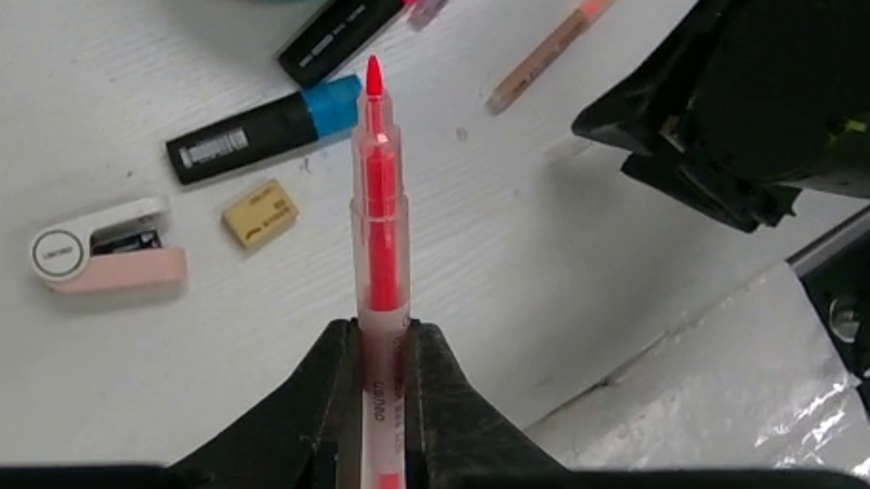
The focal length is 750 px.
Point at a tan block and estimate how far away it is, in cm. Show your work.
Location: (258, 212)
Endpoints: (232, 234), (289, 196)
Size in the image = √((289 - 232)² + (234 - 196)²) = 69 px
Physical size ≈ 3.4 cm
Distance = focal length · physical size / size in the image = 750 · 3.4 / 69 = 37.0 cm
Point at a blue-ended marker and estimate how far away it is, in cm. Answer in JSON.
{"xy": [262, 132], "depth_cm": 37.3}
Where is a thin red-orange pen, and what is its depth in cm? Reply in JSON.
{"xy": [376, 201], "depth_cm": 12.3}
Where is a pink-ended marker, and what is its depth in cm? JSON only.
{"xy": [357, 4], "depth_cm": 39.4}
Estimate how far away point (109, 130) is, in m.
0.368
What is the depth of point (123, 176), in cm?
36.8
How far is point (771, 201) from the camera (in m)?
0.335
